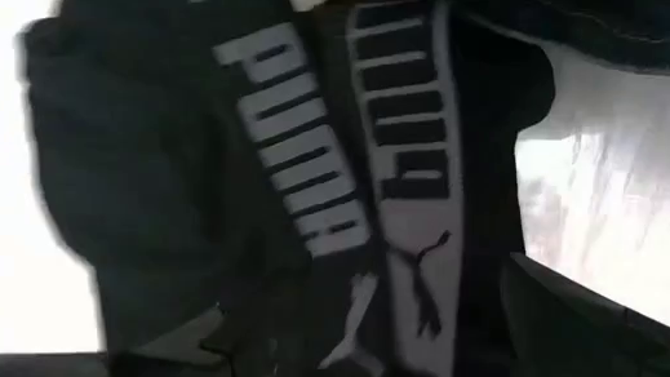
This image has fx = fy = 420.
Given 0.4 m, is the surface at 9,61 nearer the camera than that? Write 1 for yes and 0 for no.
1
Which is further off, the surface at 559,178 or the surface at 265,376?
The surface at 559,178 is the more distant one.
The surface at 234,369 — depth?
Roughly 0.066 m from the viewpoint.
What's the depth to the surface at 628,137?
0.161 m, roughly.
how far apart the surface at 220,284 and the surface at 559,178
Around 0.145 m, point to point.
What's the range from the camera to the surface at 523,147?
About 0.166 m.
